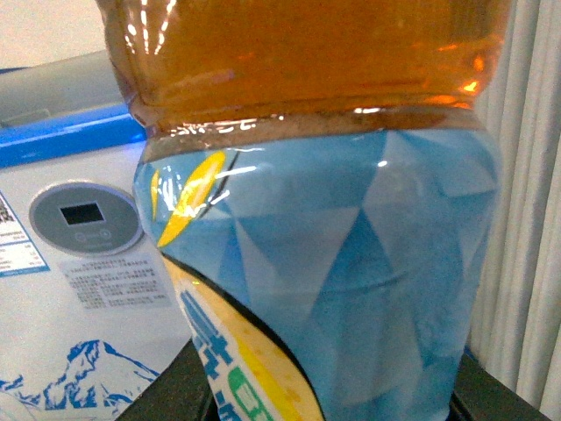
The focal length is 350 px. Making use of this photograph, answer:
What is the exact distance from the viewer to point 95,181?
25.8cm

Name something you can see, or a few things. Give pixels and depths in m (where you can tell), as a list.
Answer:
- fridge [80,290]: 0.316 m
- drink [351,290]

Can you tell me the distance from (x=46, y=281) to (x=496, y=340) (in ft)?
1.999

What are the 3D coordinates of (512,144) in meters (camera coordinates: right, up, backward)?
(0.283, 0.086, -0.423)

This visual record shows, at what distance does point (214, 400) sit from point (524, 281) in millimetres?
490

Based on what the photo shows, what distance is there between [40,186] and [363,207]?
29.0cm

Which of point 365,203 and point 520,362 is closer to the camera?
point 365,203

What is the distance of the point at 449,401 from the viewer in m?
0.070

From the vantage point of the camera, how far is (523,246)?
426 millimetres

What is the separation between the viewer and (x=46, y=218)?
10.86 inches

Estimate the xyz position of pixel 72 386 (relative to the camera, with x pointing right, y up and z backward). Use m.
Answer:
(-0.236, -0.195, -0.392)

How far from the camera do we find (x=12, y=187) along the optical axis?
27.1 cm

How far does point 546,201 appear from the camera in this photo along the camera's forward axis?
388mm

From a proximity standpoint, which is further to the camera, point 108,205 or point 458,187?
point 108,205

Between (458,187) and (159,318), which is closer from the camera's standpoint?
(458,187)

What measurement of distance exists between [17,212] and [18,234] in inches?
0.86

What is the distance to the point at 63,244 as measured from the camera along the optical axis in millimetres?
285

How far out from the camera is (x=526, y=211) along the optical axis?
0.413 metres
